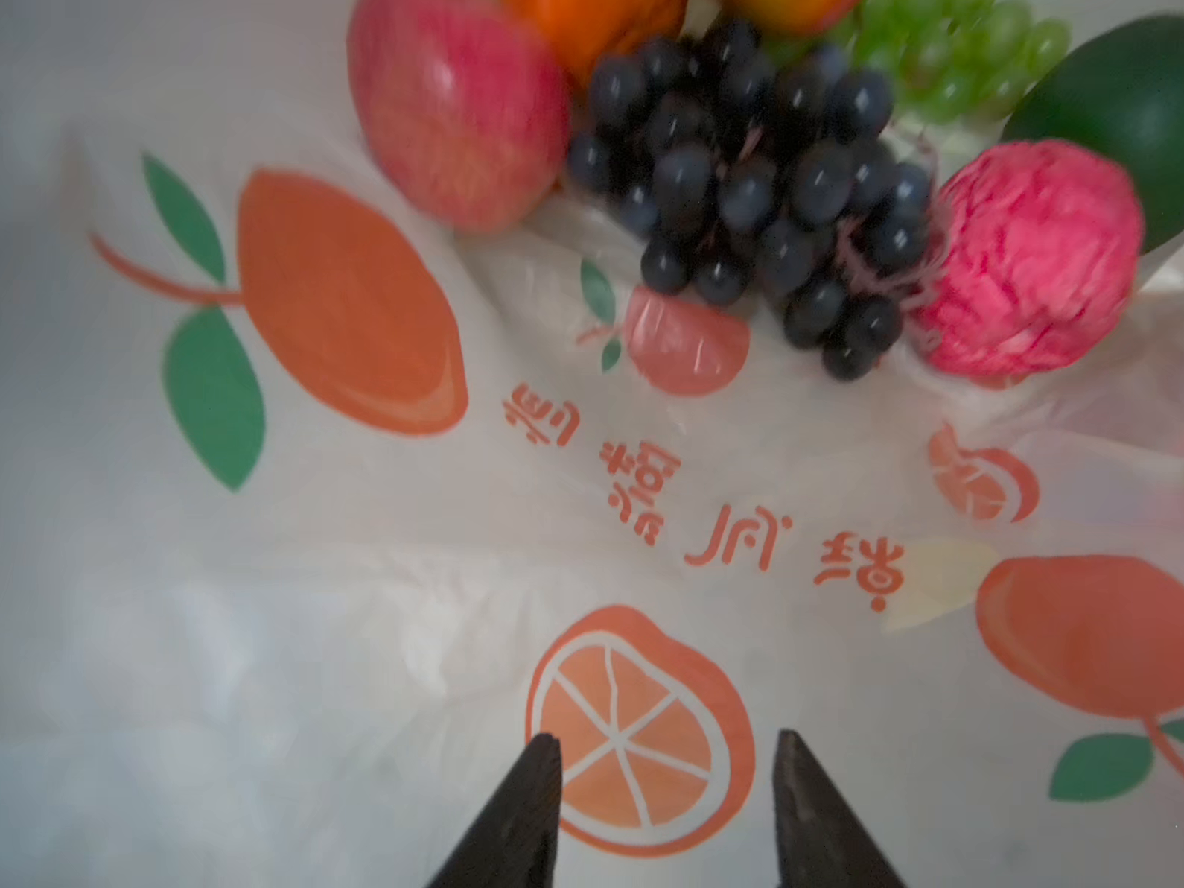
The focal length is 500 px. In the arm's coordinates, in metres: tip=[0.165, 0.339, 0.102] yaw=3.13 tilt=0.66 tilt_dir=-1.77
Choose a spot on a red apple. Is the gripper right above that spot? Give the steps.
Red apple: pixel (459, 79)
Going straight down, the gripper lands at: (628, 662)
Gap right in the picture ≈ -0.056 m
Gap up in the picture ≈ 0.155 m
Picture right, in the arm's axes = (cos(yaw), sin(yaw)) = (cos(3.13), sin(3.13)) = (-1.000, 0.012)
Picture up, in the arm's axes = (-sin(yaw), cos(yaw)) = (-0.012, -1.000)
Move = gap right × picture right + gap up × picture up = -0.056 × (-1.000, 0.012) + 0.155 × (-0.012, -1.000) = (0.054, -0.156) m
New position = tip + move = (0.165, 0.339) + (0.054, -0.156) = (0.219, 0.183) m
Distance to move = √(0.054² + (-0.156)²) = 0.165 m
Lined up (within 0.02 m)? 0.165 ≥ 0.02, so no
